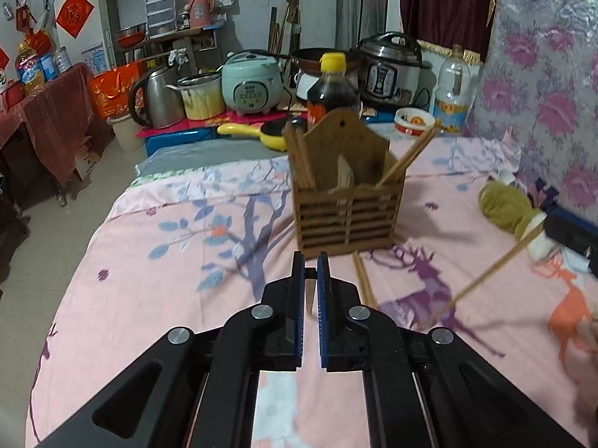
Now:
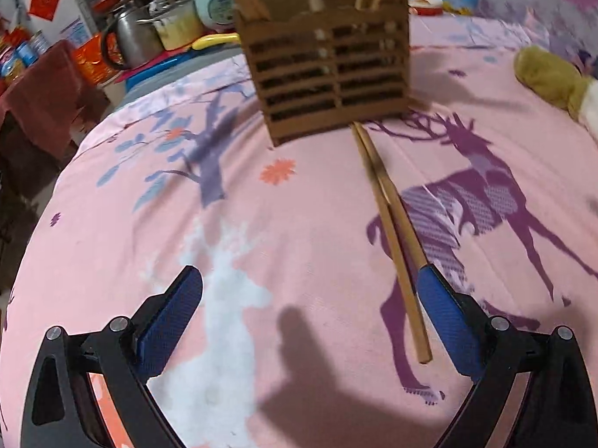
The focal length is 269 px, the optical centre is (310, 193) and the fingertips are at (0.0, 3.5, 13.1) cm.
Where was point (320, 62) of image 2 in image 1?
[340, 218]
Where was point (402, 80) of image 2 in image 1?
[390, 227]
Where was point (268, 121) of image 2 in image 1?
[301, 248]
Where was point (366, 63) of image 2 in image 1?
[369, 219]
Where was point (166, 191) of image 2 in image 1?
[224, 283]
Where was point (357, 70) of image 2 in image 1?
[362, 223]
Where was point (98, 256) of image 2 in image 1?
[167, 320]
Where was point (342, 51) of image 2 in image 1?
[355, 212]
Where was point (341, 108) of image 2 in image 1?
[348, 244]
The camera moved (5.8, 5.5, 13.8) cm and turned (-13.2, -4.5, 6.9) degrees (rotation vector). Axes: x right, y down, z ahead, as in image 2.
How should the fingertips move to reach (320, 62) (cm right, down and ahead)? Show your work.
Same point in image 1: (340, 218)
Lens distortion: too large to triangulate
Estimated depth ~ 20.6 cm
Right of the camera ~ 0.8 cm
Down from the camera ~ -10.9 cm
From the fingertips = (right, down, depth) - fingertips = (0.8, -10.9, 20.6) - (0.0, 3.5, 13.1) = (0.8, -14.4, 7.5) cm
Would the fingertips close on that exact spot? no
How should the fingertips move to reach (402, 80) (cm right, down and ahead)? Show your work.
Same point in image 1: (390, 227)
Lens distortion: too large to triangulate
Estimated depth ~ 22.9 cm
Right of the camera ~ 8.7 cm
Down from the camera ~ -10.7 cm
From the fingertips = (right, down, depth) - fingertips = (8.7, -10.7, 22.9) - (0.0, 3.5, 13.1) = (8.7, -14.2, 9.8) cm
Would the fingertips close on that exact spot? no
